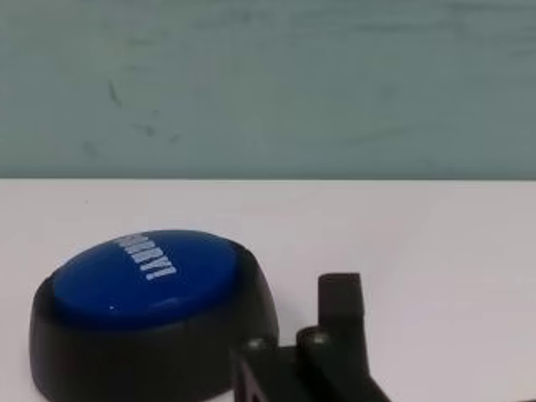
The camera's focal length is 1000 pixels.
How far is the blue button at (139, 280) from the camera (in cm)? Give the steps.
Real size ≈ 6.2 cm
Edge pixels: (55, 295), (236, 265)
Apparent size = √((236 - 55)² + (295 - 265)²) = 183 px
Depth = focal length · real size / apparent size = 1000 · 6.2 / 183 = 33.9 cm
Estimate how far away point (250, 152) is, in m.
0.530
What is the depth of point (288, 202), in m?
0.493
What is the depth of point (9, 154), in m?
0.571
